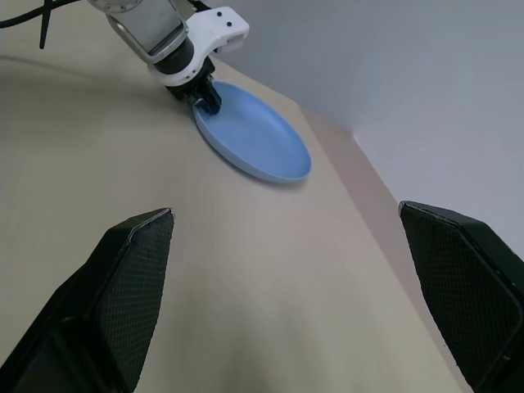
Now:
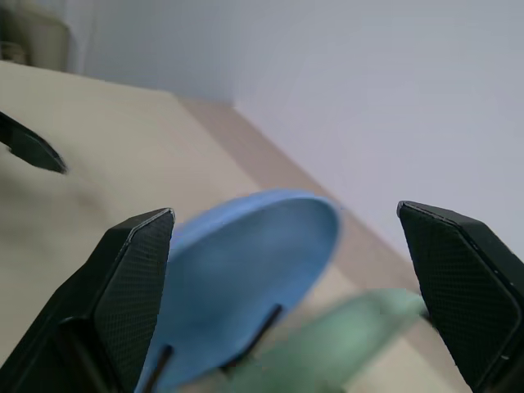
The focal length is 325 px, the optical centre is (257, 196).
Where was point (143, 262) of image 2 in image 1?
on the gripper
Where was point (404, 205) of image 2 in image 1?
on the gripper
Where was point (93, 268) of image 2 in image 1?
on the gripper
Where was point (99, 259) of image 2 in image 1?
on the gripper
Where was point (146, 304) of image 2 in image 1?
on the gripper
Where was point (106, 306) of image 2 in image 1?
on the gripper
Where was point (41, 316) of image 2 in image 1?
on the gripper
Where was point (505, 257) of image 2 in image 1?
on the gripper
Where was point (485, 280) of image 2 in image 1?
on the gripper
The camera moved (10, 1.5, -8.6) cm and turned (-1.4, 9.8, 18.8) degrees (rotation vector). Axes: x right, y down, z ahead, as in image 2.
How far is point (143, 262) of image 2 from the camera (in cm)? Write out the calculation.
In image 1: it moves with the camera, so can't triangulate
Estimated depth ≈ 7.7 cm
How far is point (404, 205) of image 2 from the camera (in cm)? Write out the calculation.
In image 1: it moves with the camera, so can't triangulate
Estimated depth ≈ 9.9 cm
